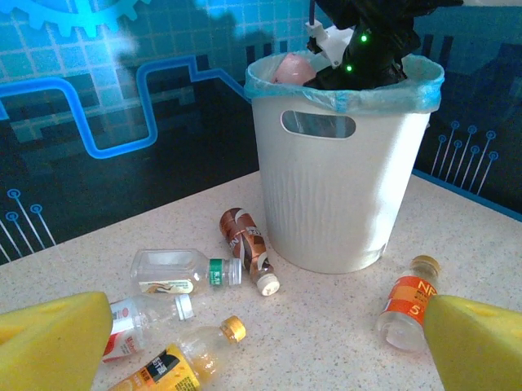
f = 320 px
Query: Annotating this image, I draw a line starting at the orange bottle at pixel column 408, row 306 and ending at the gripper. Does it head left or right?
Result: Left
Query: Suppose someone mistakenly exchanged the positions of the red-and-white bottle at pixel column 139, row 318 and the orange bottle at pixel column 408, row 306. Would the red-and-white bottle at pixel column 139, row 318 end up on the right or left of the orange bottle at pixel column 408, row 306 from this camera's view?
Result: Right
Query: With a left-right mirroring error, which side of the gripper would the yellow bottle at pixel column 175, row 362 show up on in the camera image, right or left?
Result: Right
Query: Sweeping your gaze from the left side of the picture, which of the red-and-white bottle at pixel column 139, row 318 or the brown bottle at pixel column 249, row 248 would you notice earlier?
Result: The red-and-white bottle
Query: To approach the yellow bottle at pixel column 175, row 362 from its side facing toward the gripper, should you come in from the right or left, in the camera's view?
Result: Right
